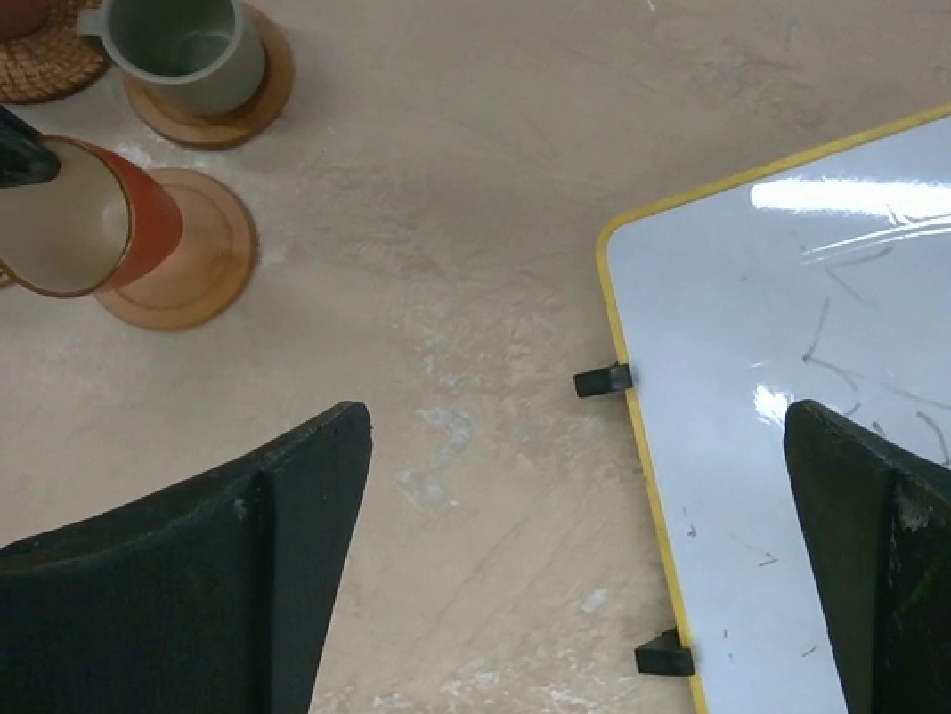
Operator: Project the fingertip-to-wooden coaster at pixel (207, 269) vector onto the approach axis: how long is it? In centimeters, please. Number only.
Robot: 18.5
Operator: Would the gripper still be short of the whiteboard at pixel (887, 276) after advancing 30 cm in the direction it points?
Robot: nope
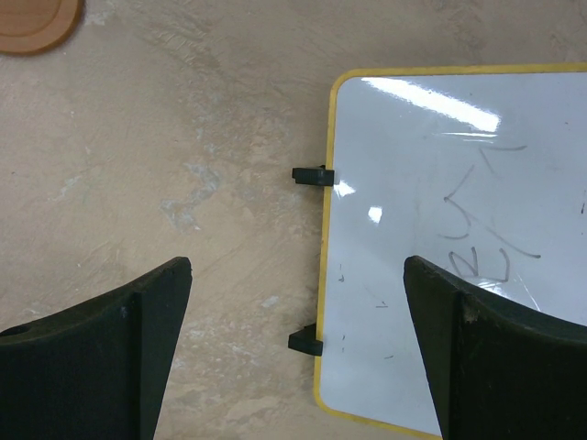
Operator: Project the fingertip-to-whiteboard at pixel (461, 169) vector onto the approach axis: how long is it? In centimeters, please. Number only.
Robot: 11.6
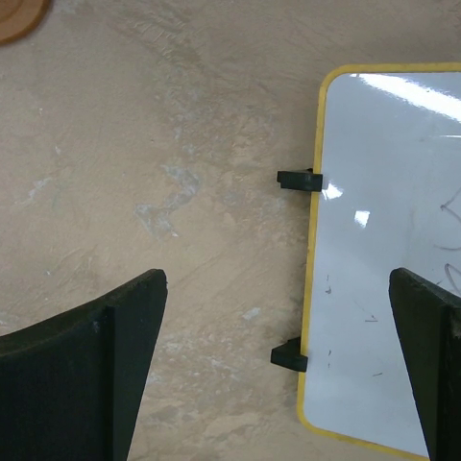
Operator: Project the fingertip-to-whiteboard at pixel (449, 168) vector onto the approach axis: how long is it? In centimeters, please. Number only.
Robot: 11.5
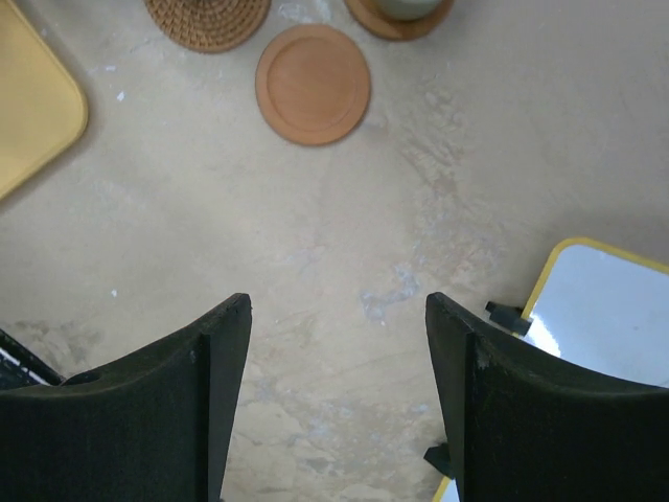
Operator: Project the fingertip-to-wooden coaster at pixel (312, 75) vector onto the approach axis: how long is it? In centimeters, please. Number only.
Robot: 22.9
